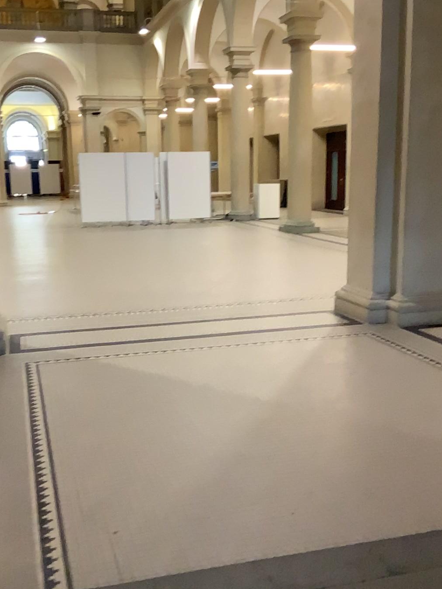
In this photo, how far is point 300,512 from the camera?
120 inches

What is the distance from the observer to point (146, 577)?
2.58 m

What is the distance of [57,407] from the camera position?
443 centimetres

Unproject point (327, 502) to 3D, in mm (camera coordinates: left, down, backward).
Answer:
(-475, 932, -3144)

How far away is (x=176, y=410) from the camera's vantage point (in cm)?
434

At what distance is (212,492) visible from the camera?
10.6 feet

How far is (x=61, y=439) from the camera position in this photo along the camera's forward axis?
12.7 ft

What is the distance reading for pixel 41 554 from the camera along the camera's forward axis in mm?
2726

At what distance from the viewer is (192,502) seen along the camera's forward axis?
3137 millimetres

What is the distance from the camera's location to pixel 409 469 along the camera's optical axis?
3.49m
